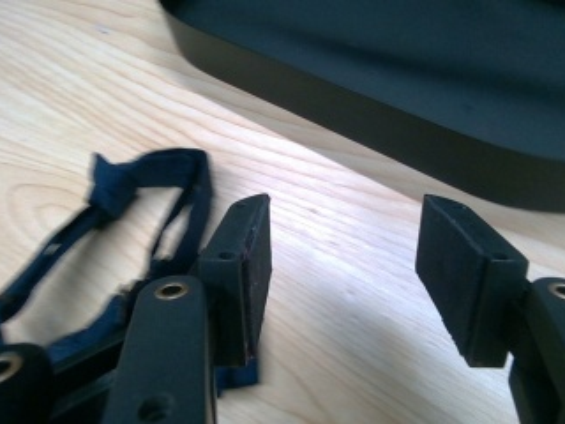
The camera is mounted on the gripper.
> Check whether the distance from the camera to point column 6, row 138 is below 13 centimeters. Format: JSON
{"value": false}
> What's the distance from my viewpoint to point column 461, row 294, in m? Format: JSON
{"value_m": 0.078}
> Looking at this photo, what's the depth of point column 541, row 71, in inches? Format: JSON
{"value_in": 6.9}
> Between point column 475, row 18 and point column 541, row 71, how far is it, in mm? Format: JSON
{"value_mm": 52}
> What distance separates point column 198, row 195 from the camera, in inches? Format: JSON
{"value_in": 5.8}
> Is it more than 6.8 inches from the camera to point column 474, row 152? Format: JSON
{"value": false}
